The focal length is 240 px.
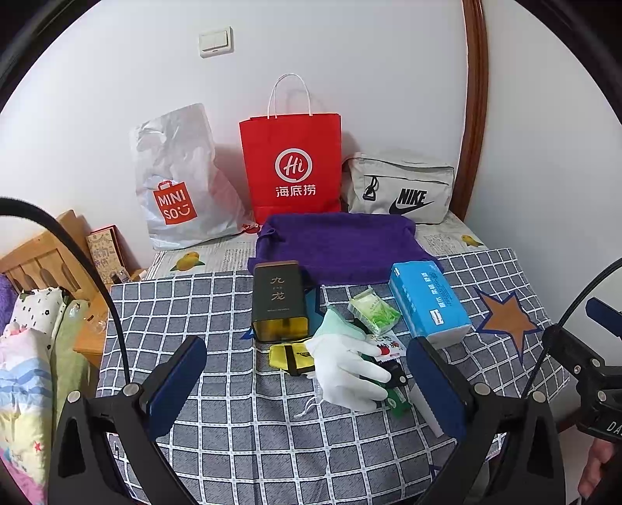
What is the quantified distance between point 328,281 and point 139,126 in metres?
0.488

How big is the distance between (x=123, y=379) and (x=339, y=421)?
13.44 inches

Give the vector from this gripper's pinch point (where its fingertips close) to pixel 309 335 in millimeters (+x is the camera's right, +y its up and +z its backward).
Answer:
(4, -66, -232)

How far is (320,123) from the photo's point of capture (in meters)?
0.455

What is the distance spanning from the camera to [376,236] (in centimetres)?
55.8

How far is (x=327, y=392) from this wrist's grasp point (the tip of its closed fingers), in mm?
157

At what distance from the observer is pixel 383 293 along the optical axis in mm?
427

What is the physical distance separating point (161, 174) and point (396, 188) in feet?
1.809

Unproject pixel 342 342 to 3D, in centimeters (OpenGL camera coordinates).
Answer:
(4.3, -8.8, -27.9)

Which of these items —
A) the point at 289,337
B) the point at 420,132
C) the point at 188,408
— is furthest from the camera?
the point at 420,132

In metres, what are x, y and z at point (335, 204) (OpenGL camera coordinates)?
(0.073, 0.166, -0.589)

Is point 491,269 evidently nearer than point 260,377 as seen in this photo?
No

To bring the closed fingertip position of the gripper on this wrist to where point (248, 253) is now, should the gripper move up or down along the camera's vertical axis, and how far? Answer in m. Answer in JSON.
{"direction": "up", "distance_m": 0.073}

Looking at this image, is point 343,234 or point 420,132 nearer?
point 343,234

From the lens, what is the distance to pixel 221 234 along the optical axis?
54.6cm

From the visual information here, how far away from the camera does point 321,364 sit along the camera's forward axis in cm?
26.2

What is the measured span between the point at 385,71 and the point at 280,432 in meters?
0.844

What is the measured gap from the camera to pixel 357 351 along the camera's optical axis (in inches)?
11.02

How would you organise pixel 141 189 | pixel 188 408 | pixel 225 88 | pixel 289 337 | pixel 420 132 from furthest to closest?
pixel 420 132
pixel 225 88
pixel 141 189
pixel 289 337
pixel 188 408

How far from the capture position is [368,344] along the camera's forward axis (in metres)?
0.292

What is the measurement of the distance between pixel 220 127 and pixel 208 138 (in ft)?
0.589

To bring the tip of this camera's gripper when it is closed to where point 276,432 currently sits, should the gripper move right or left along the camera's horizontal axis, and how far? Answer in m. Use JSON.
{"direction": "left", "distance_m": 0.036}

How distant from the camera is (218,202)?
492 mm

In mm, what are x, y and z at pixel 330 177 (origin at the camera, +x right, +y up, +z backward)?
(56, 223, -541)

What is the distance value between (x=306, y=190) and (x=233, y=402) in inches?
18.80

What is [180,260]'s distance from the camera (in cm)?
51.0

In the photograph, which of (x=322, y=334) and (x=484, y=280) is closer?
(x=322, y=334)
